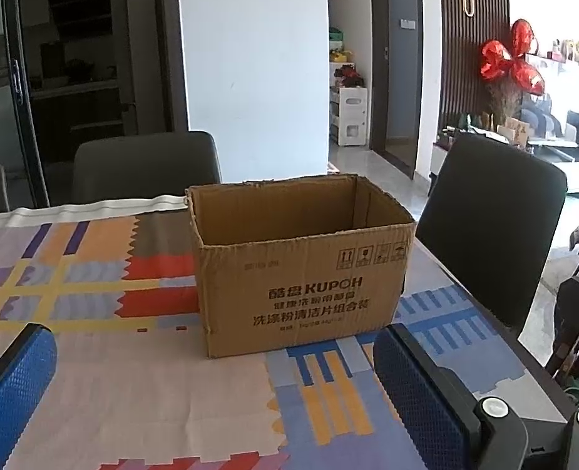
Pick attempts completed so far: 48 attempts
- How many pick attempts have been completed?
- 48 attempts
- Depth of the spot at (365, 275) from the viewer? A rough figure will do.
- about 16 inches
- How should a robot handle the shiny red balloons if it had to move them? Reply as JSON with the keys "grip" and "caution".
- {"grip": "Hold them lightly by a string or the tied end if one can be reached", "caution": "Avoid squeezing them or touching them with sharp edges, as they could burst"}
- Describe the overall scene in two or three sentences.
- An open, empty-looking carton sits on a table covered with a colourful patterned cloth, with dark chairs around it. Behind it are a pale panel, a doorway and a hallway, and shiny red balloons hang at the upper right. Parts of a dark gripper show at the lower edges of the view.
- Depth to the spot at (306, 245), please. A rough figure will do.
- about 15 inches
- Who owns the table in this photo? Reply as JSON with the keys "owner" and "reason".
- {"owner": null, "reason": "The photo can't show who owns the table, so I can't tell."}
